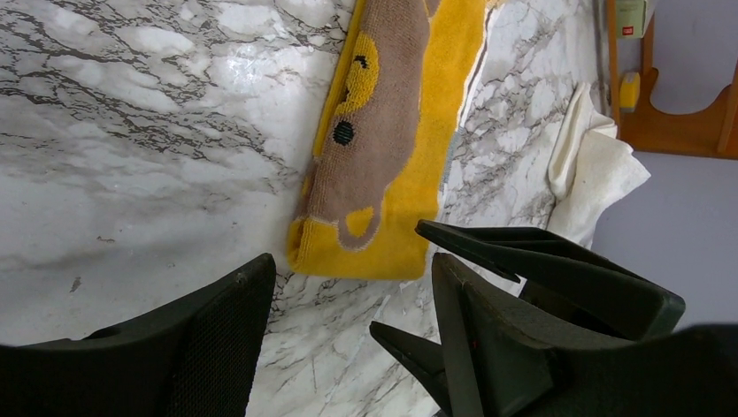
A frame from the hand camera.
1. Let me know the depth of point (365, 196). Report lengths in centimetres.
22.3 cm from the camera.
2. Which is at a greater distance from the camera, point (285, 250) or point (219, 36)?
It's point (285, 250).
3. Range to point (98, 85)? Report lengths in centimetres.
14.0 cm or so.
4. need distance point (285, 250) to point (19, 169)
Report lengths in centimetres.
Around 11.9 cm, point to point.
